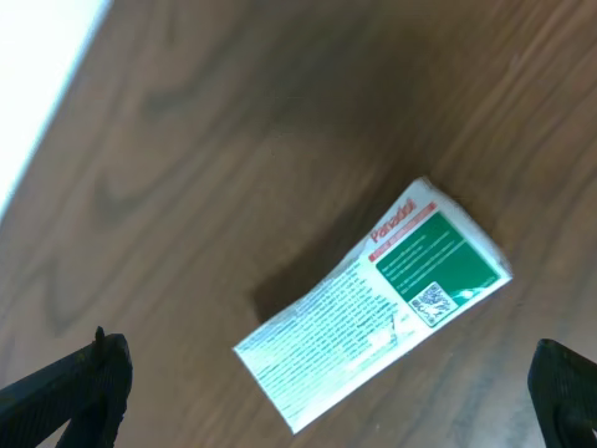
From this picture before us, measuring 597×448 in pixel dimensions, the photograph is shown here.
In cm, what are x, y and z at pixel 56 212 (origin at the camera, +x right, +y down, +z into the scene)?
(-16.7, -0.8, 29.2)

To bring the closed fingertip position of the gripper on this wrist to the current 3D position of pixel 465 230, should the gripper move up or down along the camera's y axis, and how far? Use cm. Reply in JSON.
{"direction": "up", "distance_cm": 3.2}

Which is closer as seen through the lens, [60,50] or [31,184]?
[60,50]

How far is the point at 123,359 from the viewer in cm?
9.7

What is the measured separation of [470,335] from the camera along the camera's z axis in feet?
0.58

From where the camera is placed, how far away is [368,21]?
0.629 ft

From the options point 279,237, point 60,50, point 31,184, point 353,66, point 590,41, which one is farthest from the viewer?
point 31,184

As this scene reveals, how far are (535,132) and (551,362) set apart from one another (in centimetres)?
11.4

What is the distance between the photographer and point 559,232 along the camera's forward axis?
0.16m

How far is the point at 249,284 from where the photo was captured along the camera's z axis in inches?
8.92

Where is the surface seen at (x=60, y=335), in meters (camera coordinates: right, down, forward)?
(-0.167, 0.078, 0.296)

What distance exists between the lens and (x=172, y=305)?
0.823ft

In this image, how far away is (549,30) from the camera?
6.23 inches

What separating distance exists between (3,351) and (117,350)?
0.989ft

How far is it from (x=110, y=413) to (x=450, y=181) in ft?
0.50

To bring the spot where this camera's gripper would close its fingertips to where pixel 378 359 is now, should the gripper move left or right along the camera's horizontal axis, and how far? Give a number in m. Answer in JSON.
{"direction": "right", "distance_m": 0.026}

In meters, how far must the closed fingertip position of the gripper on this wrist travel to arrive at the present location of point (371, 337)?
0.07

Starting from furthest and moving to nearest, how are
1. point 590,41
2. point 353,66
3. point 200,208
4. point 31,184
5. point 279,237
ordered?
point 31,184 → point 200,208 → point 279,237 → point 353,66 → point 590,41

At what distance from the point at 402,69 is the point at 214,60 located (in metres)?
0.11

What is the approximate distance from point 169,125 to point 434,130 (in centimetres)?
15.5

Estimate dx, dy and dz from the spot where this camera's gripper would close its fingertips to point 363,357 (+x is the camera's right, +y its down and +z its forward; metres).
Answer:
(0.020, 0.022, 0.073)

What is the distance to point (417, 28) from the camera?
0.597ft

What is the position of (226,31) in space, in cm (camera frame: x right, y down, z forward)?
(-3.9, -10.7, 22.7)

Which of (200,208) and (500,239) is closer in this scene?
(500,239)

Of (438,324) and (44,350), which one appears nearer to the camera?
(438,324)

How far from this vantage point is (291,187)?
0.21 metres

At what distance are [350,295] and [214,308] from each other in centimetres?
10.1
